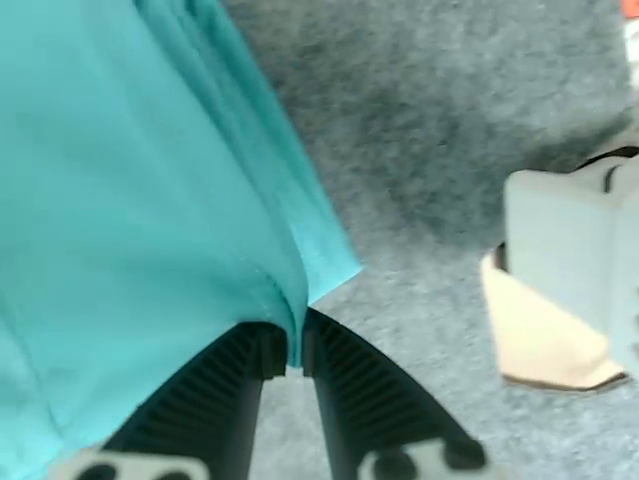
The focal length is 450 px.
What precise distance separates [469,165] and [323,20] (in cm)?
7.4

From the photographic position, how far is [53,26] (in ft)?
0.403

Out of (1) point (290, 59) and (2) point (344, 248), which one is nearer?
(1) point (290, 59)

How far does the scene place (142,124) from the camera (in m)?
0.135

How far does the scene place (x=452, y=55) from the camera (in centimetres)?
15.8

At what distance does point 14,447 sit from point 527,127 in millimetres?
223

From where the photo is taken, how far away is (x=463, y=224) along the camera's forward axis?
180mm

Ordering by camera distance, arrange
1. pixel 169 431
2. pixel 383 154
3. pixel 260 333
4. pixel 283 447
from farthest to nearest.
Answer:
pixel 283 447
pixel 383 154
pixel 260 333
pixel 169 431

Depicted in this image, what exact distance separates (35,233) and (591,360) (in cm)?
25.0

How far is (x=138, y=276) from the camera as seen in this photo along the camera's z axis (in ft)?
0.495

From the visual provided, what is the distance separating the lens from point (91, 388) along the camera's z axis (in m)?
0.161

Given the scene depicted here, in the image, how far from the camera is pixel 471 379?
0.210 m

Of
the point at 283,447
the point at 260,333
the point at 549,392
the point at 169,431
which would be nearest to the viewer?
the point at 169,431

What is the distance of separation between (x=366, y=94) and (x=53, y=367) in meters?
0.145

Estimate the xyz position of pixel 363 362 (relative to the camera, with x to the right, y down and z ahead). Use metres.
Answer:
(0.011, 0.029, 0.106)

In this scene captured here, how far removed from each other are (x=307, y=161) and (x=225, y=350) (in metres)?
0.072

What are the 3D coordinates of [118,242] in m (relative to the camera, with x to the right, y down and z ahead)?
(-0.064, 0.001, 0.146)

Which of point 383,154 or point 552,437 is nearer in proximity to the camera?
point 383,154

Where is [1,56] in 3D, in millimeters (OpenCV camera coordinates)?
(-87, -51, 124)

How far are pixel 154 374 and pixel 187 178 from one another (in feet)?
0.240

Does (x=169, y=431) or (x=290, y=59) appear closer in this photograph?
(x=169, y=431)

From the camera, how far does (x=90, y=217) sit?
0.142m

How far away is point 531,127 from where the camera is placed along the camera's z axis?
0.167 metres
